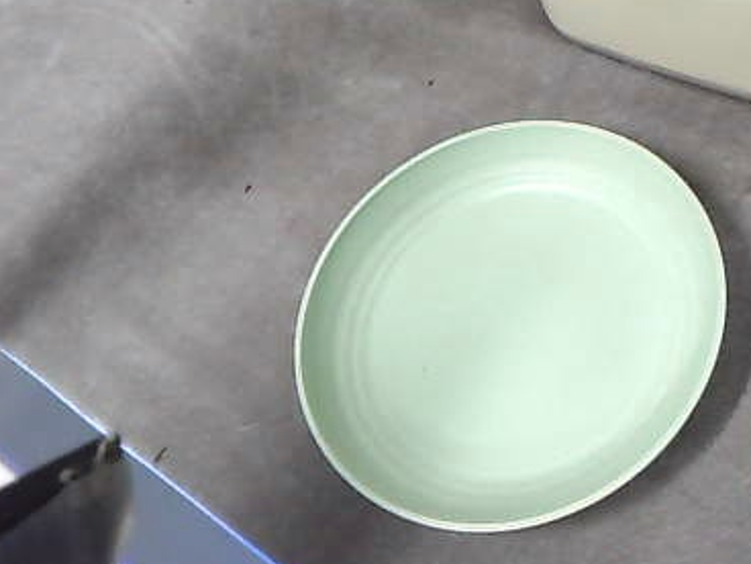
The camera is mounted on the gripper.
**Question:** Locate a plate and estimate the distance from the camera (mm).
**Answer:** x=511, y=315, 424mm

